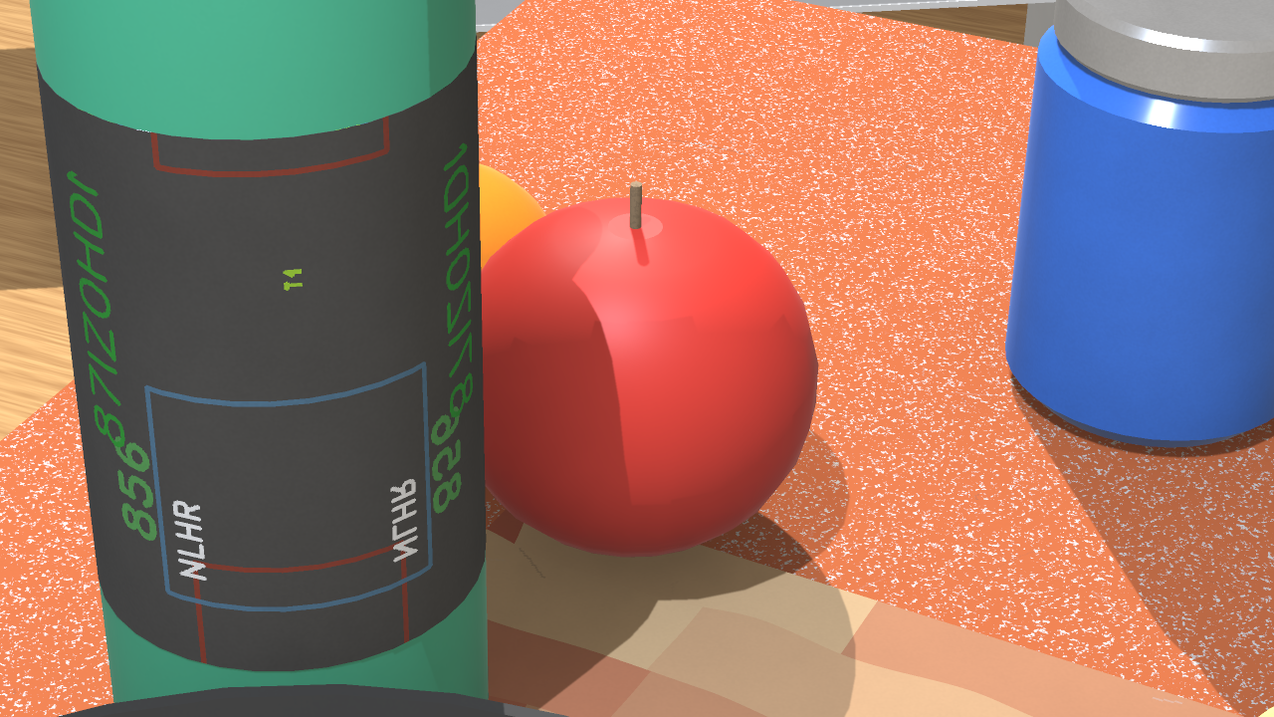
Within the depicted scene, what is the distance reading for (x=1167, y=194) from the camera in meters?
0.57

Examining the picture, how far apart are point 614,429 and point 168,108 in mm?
145

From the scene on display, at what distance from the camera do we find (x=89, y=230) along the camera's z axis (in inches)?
16.91

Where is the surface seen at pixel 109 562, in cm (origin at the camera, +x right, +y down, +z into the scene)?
(-9.9, 3.8, 47.3)

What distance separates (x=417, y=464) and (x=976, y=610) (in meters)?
0.15

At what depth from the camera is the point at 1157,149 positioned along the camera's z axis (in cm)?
56.3

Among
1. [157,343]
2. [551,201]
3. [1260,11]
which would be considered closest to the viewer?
[157,343]

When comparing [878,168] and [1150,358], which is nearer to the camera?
[1150,358]

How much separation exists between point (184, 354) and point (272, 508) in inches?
1.33

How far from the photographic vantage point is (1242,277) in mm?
579

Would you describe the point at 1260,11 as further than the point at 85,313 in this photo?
Yes

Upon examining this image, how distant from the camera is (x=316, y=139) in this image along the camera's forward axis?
411 millimetres

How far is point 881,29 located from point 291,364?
418mm

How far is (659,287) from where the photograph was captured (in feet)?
1.72

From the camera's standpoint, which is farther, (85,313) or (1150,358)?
(1150,358)

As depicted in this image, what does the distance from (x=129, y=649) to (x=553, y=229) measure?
0.428 ft

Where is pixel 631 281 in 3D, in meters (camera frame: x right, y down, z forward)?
(-0.001, -0.016, 0.525)

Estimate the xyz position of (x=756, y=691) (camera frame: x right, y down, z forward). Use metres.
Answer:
(0.025, 0.070, 0.526)

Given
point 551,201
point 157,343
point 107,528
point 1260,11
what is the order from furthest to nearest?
point 551,201
point 1260,11
point 107,528
point 157,343

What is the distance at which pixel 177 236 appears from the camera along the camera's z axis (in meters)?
0.42

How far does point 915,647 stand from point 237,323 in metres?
0.18

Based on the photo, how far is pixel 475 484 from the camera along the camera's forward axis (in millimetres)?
479

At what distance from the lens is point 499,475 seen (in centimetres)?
54.0
